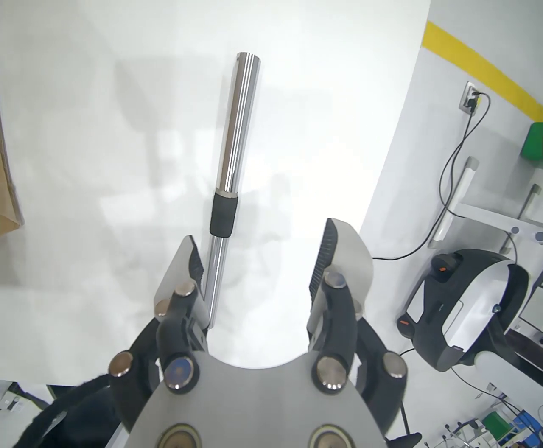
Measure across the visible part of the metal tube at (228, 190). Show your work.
True size ≈ 1.7 cm
Endpoints: (216, 188), (238, 192)
Size in the image = √((238 − 216)² + (192 − 188)²) = 22 px
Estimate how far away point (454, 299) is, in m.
0.875
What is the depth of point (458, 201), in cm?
90.4
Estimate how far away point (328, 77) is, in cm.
14.5
